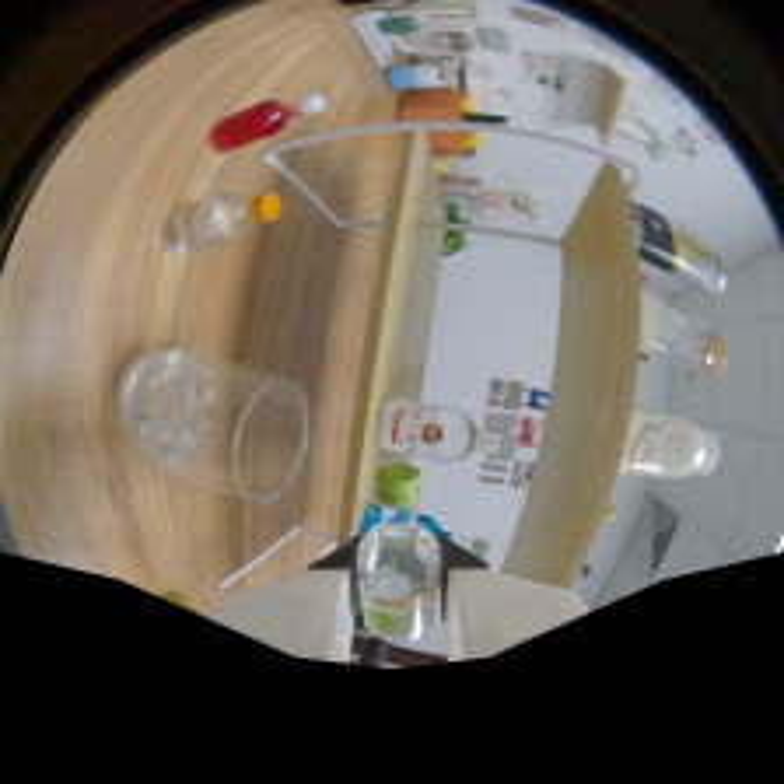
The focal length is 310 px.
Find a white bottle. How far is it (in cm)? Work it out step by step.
Pixel: (404, 425)
Opposite edges: (381, 422), (474, 439)
Span in pixels = √((474 − 381)² + (439 − 422)²) = 95 px
Physical span ≈ 6.3 cm
Distance from the camera = focal length × physical span / span in pixels = 310 × 6.3 / 95 = 20.6 cm
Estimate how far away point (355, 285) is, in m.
0.511
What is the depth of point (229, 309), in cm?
24.7
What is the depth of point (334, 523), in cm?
59.8
